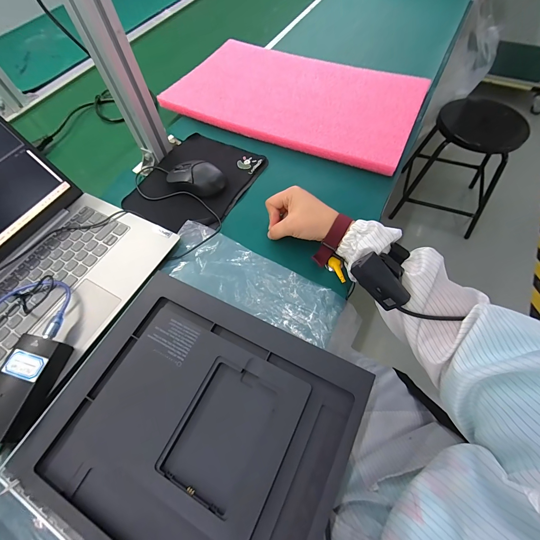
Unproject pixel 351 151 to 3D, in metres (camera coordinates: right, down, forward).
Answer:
(0.141, -0.206, 0.478)

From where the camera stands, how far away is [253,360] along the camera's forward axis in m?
0.305

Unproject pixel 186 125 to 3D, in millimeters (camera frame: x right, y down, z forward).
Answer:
(-169, -292, 555)

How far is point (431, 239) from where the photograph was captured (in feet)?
4.714

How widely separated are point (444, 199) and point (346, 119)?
43.25 inches

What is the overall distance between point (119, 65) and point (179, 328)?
0.371 meters

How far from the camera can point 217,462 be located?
269mm

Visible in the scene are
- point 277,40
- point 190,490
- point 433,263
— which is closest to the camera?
point 190,490

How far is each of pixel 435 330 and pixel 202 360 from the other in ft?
0.885

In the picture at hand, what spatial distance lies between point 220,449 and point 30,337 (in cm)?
25.6

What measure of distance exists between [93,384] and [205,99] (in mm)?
547

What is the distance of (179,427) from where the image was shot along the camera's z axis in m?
0.283

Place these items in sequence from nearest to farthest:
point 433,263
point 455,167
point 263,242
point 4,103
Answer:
point 433,263, point 263,242, point 4,103, point 455,167

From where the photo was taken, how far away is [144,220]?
43.2 cm

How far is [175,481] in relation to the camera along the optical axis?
261 millimetres

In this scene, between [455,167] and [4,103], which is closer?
[4,103]

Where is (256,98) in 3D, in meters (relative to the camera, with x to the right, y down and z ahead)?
(-0.029, -0.357, 0.572)

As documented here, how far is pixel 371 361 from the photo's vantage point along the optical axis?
21.78 inches

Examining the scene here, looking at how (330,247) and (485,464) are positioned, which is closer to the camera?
(485,464)

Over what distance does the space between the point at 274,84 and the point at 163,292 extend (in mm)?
519

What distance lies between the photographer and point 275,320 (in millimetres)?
356

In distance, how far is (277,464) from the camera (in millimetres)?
262

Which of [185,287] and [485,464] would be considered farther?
[185,287]
